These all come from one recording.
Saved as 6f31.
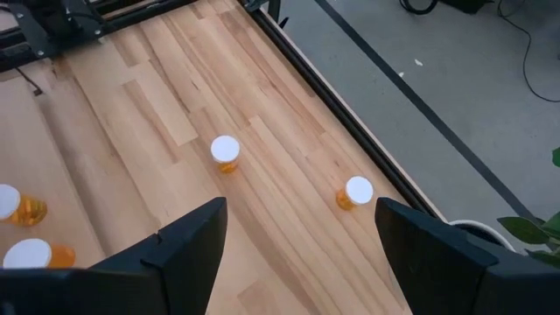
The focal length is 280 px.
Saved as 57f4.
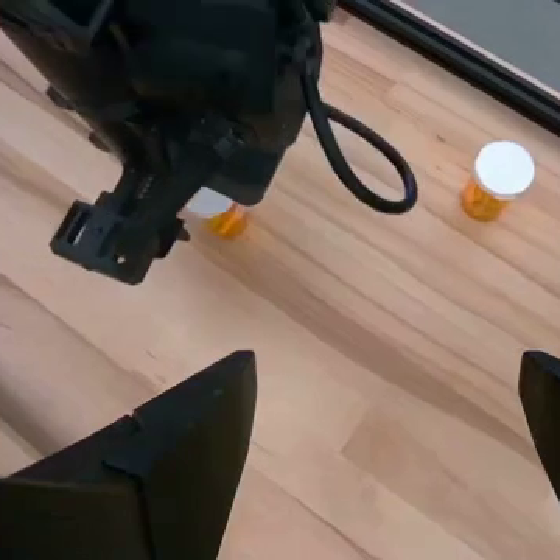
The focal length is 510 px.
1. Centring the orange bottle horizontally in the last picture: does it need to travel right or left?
left
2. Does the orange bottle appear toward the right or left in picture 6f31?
left
